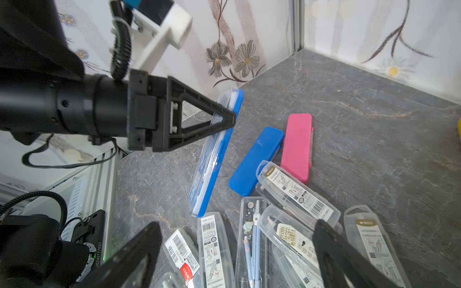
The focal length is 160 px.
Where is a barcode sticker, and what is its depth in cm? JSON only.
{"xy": [186, 263], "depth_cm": 26.0}
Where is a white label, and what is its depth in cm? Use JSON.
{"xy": [308, 201], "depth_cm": 23.9}
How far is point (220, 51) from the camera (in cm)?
52.8
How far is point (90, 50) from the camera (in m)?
0.394
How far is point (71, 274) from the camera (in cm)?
28.4
